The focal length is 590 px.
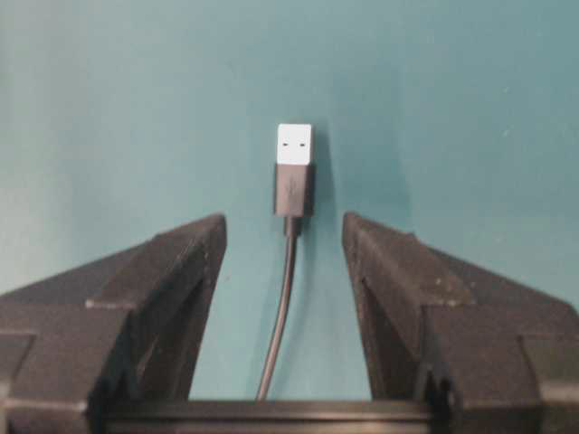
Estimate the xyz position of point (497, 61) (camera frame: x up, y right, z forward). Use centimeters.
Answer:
(5.4, 7.0, 19.6)

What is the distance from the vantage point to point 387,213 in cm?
20.2

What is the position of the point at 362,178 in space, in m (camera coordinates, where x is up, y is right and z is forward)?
(0.016, 0.026, 0.201)

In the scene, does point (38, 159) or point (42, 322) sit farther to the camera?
point (38, 159)

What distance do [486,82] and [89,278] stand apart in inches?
6.04

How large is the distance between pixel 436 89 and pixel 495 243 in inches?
2.22

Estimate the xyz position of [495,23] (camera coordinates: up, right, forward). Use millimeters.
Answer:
(67, 69, 194)

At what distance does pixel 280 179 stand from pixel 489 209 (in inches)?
2.87

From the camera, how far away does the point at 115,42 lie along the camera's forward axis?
0.654 feet

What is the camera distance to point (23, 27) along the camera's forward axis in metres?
0.20

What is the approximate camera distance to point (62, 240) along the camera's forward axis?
0.21m

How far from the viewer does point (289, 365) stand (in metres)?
0.21

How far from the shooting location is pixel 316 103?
199mm

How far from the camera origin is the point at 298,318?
8.16 inches

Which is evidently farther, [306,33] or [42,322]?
[306,33]

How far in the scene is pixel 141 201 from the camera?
0.671 ft

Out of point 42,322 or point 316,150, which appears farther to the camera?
point 316,150

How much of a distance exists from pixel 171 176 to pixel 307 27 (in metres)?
0.07

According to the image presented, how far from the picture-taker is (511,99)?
0.20 meters

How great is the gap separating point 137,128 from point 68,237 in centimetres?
4.5
